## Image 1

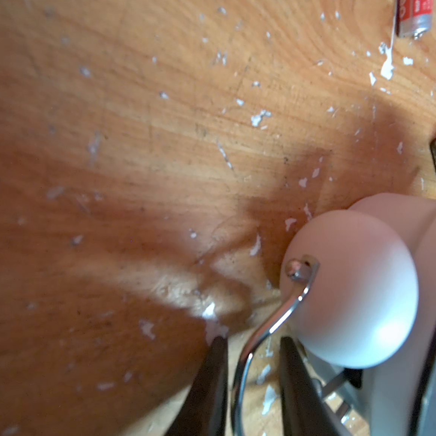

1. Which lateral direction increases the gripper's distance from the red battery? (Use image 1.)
Left
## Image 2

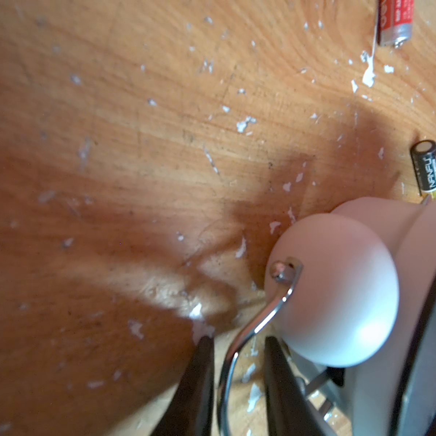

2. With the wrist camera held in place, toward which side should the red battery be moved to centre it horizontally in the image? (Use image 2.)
Left
